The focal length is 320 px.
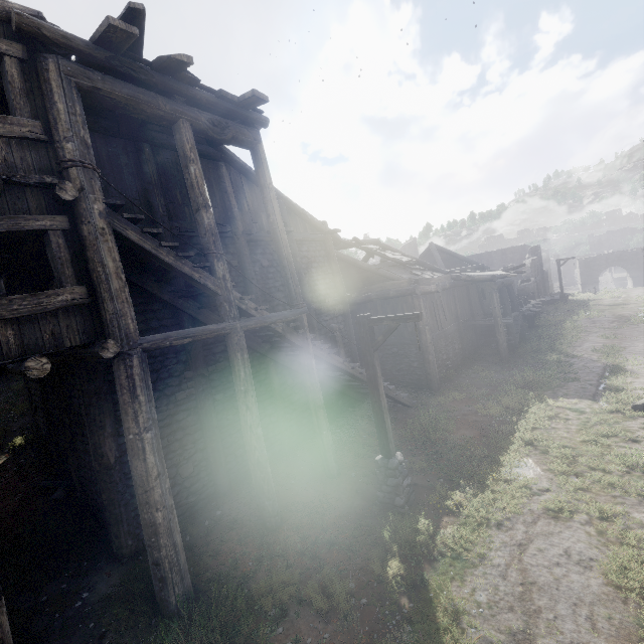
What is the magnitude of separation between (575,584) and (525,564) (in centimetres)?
68

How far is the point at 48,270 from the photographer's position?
8.72 metres

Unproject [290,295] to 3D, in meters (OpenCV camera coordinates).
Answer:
(-0.92, -0.77, 9.30)

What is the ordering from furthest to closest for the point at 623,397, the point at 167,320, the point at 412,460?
the point at 623,397 → the point at 412,460 → the point at 167,320

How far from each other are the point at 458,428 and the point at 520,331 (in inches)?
516

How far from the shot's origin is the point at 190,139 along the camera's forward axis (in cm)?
734

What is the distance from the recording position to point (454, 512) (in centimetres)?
740

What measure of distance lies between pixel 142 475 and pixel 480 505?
7192mm

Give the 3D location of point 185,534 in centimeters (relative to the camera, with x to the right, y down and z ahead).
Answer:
(-332, 518, 784)

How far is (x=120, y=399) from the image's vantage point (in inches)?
228

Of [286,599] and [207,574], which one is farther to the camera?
[207,574]

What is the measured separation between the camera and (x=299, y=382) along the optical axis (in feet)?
39.3

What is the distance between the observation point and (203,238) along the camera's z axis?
7434 mm

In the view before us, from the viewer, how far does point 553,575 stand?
5.38 m

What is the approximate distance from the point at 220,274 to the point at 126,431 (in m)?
3.71

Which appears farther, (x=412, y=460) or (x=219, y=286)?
(x=412, y=460)

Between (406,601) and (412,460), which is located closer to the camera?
(406,601)

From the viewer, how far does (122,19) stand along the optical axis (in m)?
5.71

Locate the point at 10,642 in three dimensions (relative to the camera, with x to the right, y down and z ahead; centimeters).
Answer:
(-433, 446, 448)

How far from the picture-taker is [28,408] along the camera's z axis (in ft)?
46.5

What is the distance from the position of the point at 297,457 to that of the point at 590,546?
7585mm

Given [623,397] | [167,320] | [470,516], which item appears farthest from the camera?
[623,397]

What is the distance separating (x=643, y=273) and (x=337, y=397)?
53.9m
